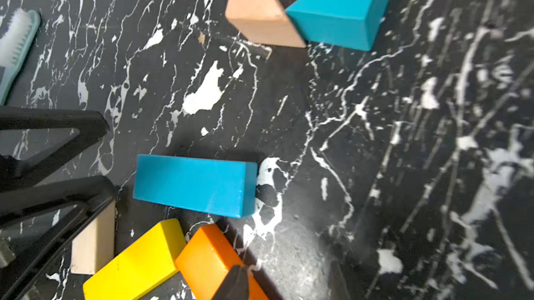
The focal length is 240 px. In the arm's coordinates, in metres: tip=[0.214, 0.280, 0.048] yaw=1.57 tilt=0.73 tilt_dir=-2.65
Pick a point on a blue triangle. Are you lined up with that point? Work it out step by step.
Blue triangle: pixel (337, 14)
Going straight down, the gripper lands at: (318, 252)
Gap right in the picture ~ 0.020 m
Gap up in the picture ~ 0.103 m
Picture right, in the arm's axes = (cos(yaw), sin(yaw)) = (cos(1.57), sin(1.57)) = (0.001, 1.000)
Picture up, in the arm's axes = (-sin(yaw), cos(yaw)) = (-1.000, 0.001)
Move = gap right * picture right + gap up * picture up = 0.020 * (0.001, 1.000) + 0.103 * (-1.000, 0.001) = (-0.103, 0.020) m
Target = tip + move = (0.214, 0.280) + (-0.103, 0.020) = (0.111, 0.300) m
Distance to move = sqrt((-0.103)**2 + 0.020**2) = 0.105 m
Lined up (within 0.02 m)? 0.105 >= 0.02, so no
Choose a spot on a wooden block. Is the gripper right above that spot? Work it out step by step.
Wooden block: pixel (256, 15)
Going straight down, the gripper lands at: (318, 252)
Gap right in the picture ~ -0.022 m
Gap up in the picture ~ 0.114 m
Picture right, in the arm's axes = (cos(yaw), sin(yaw)) = (cos(1.57), sin(1.57)) = (0.001, 1.000)
Picture up, in the arm's axes = (-sin(yaw), cos(yaw)) = (-1.000, 0.001)
Move = gap right * picture right + gap up * picture up = -0.022 * (0.001, 1.000) + 0.114 * (-1.000, 0.001) = (-0.114, -0.022) m
Target = tip + move = (0.214, 0.280) + (-0.114, -0.022) = (0.100, 0.258) m
Distance to move = sqrt((-0.114)**2 + (-0.022)**2) = 0.116 m
Lined up (within 0.02 m)? 0.116 >= 0.02, so no
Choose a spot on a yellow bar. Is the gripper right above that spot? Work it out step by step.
Yellow bar: pixel (143, 267)
Going straight down, the gripper lands at: (318, 252)
Gap right in the picture ~ -0.114 m
Gap up in the picture ~ -0.017 m
Picture right, in the arm's axes = (cos(yaw), sin(yaw)) = (cos(1.57), sin(1.57)) = (0.001, 1.000)
Picture up, in the arm's axes = (-sin(yaw), cos(yaw)) = (-1.000, 0.001)
Move = gap right * picture right + gap up * picture up = -0.114 * (0.001, 1.000) + (-0.017) * (-1.000, 0.001) = (0.017, -0.114) m
Target = tip + move = (0.214, 0.280) + (0.017, -0.114) = (0.231, 0.166) m
Distance to move = sqrt(0.017**2 + (-0.114)**2) = 0.115 m
Lined up (within 0.02 m)? 0.115 >= 0.02, so no
